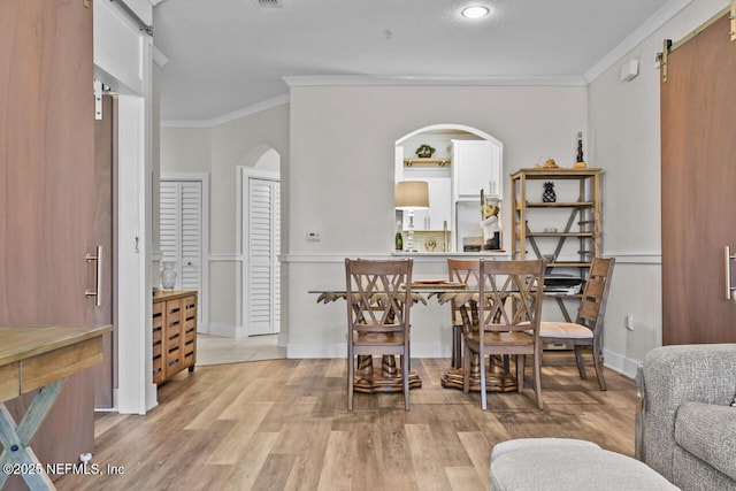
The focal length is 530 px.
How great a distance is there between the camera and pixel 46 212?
2.19m

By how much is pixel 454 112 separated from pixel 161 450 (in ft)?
13.2

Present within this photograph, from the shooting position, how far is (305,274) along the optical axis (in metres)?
5.24

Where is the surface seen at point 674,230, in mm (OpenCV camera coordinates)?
(1851, -90, 3211)

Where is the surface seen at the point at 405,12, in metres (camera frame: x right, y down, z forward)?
(0.27, -1.70, 3.86)

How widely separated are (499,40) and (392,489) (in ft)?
11.8

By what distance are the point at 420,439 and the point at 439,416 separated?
448 millimetres

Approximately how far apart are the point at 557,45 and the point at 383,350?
9.71 feet

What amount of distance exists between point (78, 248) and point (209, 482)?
121cm

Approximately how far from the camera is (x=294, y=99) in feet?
17.3

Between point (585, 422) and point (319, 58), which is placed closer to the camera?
point (585, 422)

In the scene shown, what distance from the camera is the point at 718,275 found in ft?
9.30

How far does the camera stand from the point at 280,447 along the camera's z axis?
2.72 m

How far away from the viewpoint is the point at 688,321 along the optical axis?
3129 millimetres

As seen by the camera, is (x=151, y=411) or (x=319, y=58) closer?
(x=151, y=411)

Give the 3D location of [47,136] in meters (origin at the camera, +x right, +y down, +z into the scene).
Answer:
(-1.32, -0.45, 2.20)

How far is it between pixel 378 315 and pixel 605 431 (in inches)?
105

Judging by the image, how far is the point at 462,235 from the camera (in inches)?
252

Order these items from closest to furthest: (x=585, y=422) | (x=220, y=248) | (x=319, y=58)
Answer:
(x=585, y=422)
(x=319, y=58)
(x=220, y=248)

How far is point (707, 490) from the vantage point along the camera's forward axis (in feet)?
5.61

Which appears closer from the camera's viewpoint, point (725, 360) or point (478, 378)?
point (725, 360)

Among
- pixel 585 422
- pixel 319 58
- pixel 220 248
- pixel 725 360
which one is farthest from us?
pixel 220 248

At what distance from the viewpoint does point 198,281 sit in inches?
270
